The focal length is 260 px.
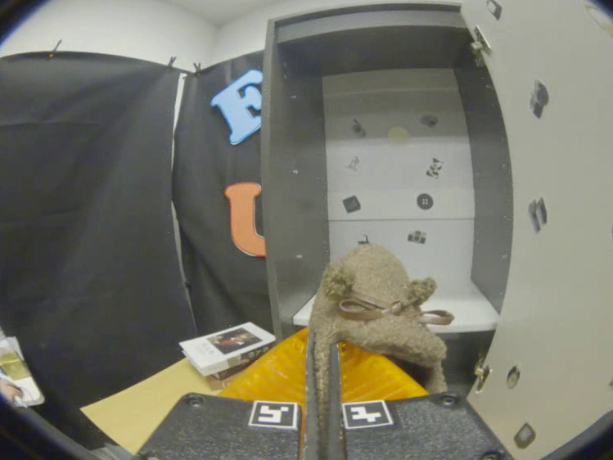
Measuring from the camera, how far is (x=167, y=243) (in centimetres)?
101.8

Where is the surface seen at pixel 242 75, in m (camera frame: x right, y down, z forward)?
(-0.285, -0.761, 0.927)

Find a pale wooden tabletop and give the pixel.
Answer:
[146,412]

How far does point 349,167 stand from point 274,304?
41.3 centimetres

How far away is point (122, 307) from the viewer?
820 mm

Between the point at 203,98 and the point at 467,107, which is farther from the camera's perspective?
the point at 203,98

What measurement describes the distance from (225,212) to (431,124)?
0.809 meters

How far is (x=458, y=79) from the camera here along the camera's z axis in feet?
1.524

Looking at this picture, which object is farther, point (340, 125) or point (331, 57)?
point (340, 125)

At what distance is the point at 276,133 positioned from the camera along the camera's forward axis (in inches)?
15.65

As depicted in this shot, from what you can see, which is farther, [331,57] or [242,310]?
[242,310]

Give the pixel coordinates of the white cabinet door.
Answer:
(588,239)

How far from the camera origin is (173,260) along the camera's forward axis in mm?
1040

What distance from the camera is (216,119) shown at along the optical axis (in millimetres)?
999

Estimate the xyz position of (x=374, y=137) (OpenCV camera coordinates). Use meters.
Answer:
(0.165, -0.261, 0.595)

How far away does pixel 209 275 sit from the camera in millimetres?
1048

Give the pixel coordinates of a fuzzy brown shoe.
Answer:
[379,300]

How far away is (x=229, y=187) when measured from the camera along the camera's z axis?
98.2 cm

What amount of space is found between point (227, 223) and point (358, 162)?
23.99 inches

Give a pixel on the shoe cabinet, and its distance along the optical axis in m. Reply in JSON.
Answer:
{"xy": [293, 173], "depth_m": 0.460}

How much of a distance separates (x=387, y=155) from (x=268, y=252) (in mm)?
401
